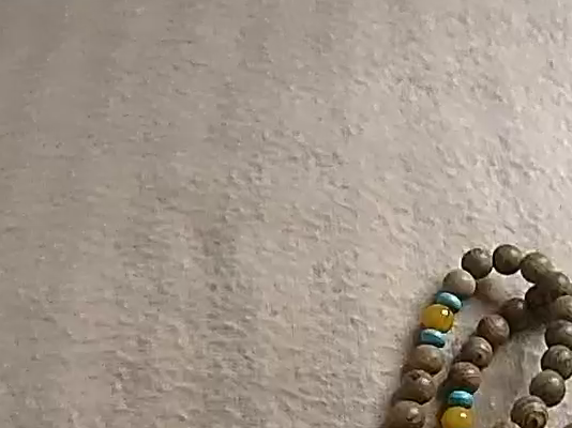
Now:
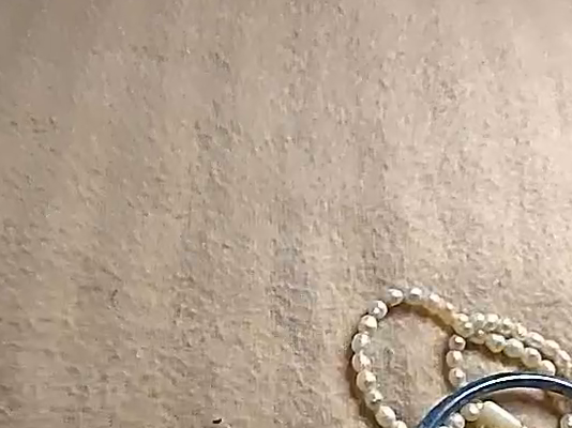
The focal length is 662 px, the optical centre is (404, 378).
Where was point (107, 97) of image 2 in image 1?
[388, 130]
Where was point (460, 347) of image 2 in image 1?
out of view
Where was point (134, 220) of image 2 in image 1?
[457, 262]
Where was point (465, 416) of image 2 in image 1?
out of view
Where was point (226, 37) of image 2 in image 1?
[487, 67]
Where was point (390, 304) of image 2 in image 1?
out of view
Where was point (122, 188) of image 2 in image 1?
[435, 228]
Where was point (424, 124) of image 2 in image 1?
out of view
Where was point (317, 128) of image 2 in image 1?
out of view
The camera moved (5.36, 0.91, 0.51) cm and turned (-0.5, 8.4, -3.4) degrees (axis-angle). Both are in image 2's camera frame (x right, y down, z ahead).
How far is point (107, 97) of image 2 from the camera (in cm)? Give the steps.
Match in image 1: (388, 130)
Lens distortion: too large to triangulate
Estimated depth: about 14.6 cm
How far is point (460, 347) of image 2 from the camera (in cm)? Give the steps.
Match in image 1: out of view, so can't triangulate
Estimated depth: about 15.2 cm
